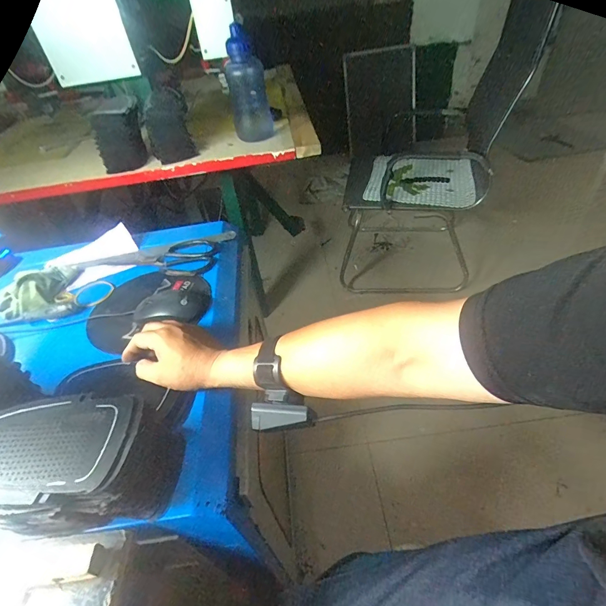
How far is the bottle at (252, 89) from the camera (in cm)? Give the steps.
Edge pixels: (234, 21), (257, 142)
Physical size ≈ 33.0 cm
Apparent size = sqrt((257 - 234)^2 + (142 - 21)^2) = 123 px
Focal length ≈ 360 px
Distance from the camera = focal length * physical size / apparent size = 360 * 33.0 / 123 = 96.6 cm
